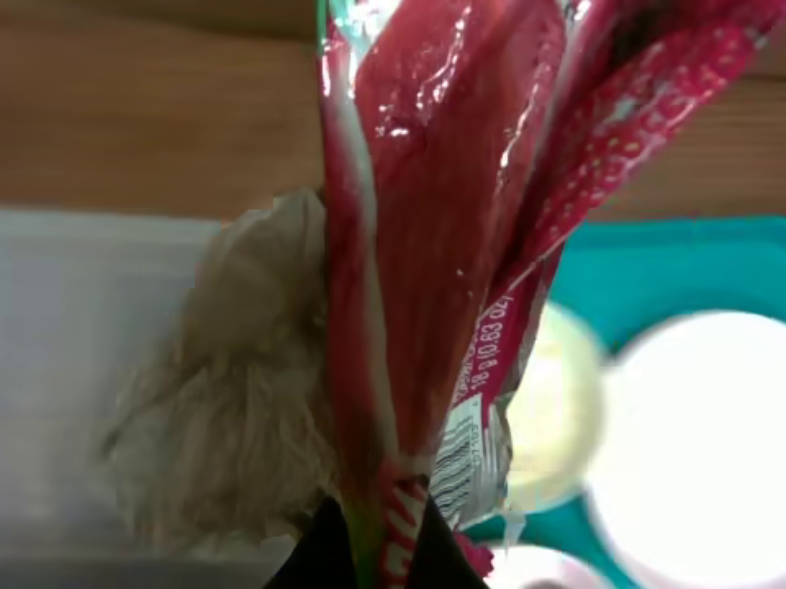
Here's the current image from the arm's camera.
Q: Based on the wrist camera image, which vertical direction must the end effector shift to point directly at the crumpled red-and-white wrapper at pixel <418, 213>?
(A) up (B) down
A

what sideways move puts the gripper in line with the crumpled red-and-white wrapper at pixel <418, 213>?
right: 0.7 centimeters

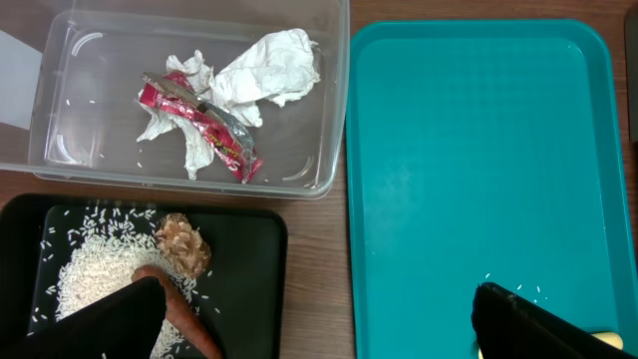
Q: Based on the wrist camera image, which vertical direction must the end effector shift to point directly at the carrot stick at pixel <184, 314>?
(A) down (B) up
A

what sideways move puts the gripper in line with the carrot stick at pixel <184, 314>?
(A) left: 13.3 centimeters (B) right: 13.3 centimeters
A

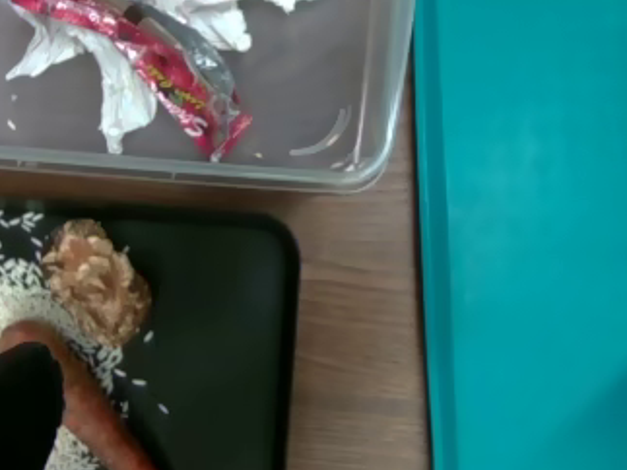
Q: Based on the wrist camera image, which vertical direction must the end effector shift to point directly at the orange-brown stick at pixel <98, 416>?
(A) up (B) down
B

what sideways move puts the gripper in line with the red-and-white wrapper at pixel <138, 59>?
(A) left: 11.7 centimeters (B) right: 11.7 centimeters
A

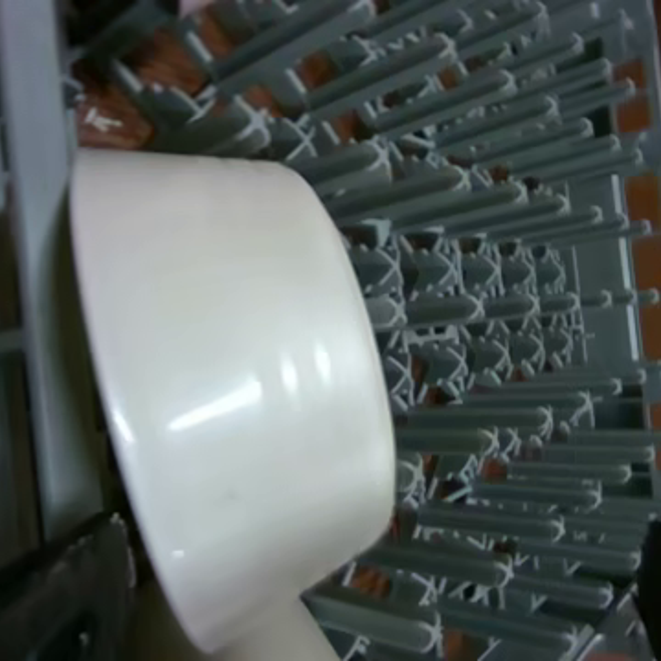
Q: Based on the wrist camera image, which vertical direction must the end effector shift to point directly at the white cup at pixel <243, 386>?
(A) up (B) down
A

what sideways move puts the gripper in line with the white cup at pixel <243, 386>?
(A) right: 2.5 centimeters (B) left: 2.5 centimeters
B

